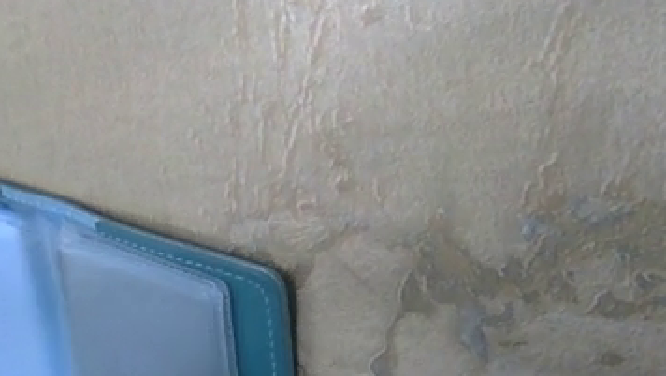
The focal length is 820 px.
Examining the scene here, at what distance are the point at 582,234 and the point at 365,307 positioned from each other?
51mm

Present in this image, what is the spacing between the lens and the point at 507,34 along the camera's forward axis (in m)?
0.135

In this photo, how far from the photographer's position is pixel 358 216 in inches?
6.47

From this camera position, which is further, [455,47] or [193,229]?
[193,229]

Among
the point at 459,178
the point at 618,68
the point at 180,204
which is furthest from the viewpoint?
the point at 180,204

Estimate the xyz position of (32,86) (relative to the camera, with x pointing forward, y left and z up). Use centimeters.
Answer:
(21.1, 7.8, 2.6)

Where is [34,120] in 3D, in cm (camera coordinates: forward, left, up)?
(21.6, 7.9, 1.8)

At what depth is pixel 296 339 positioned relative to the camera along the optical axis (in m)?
0.186

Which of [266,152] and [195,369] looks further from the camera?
[195,369]

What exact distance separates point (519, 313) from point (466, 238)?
0.056 ft

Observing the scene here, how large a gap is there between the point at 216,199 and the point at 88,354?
0.073 meters

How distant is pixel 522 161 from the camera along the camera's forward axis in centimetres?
14.1

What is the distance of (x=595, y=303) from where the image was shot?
141 millimetres

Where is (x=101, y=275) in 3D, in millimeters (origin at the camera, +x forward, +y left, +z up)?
(210, 60, -23)

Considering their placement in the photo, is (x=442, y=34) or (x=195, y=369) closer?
(x=442, y=34)

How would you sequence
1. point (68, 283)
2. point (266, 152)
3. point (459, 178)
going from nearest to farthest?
1. point (459, 178)
2. point (266, 152)
3. point (68, 283)

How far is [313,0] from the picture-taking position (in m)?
0.154

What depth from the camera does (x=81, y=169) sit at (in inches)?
8.30

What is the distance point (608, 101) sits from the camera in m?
0.129

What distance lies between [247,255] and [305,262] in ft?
0.055

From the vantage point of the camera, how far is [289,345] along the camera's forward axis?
18.5cm

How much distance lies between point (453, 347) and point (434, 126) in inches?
1.78

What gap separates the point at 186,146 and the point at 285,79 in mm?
35
